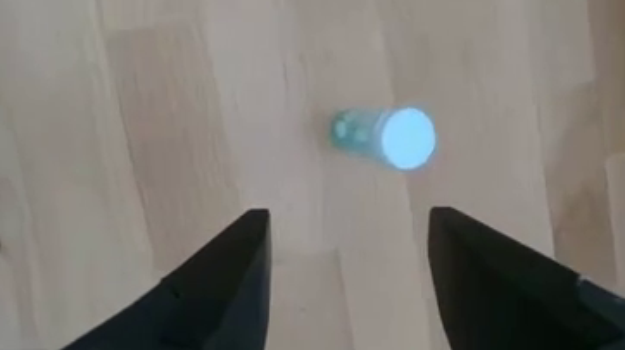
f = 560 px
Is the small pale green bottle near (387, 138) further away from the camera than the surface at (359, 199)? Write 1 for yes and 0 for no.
0
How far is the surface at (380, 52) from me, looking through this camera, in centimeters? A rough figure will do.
30 centimeters
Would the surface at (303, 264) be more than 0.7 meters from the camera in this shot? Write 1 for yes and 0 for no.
0
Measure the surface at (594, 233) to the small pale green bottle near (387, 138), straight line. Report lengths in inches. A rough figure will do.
8 inches
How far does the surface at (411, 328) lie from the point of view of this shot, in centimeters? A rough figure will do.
33 centimeters
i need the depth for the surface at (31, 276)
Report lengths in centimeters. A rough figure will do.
26 centimeters
